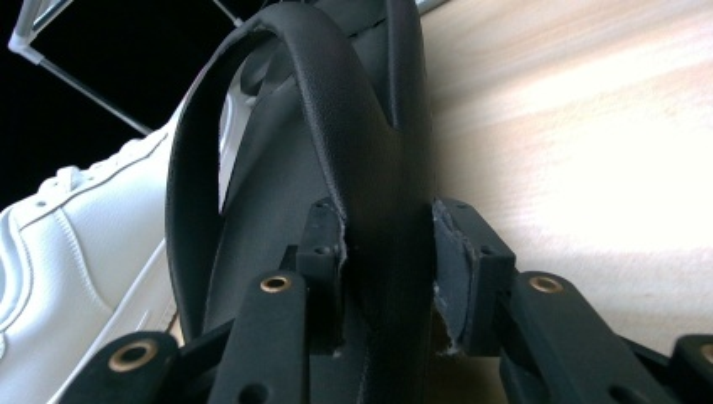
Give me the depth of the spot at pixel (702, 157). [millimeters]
102 millimeters

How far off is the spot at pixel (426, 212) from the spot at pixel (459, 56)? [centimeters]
13 centimeters

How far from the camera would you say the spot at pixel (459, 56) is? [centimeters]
20 centimeters

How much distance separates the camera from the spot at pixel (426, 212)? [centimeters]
10 centimeters

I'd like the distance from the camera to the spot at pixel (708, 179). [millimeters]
99 millimeters

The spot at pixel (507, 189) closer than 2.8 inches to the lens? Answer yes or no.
no

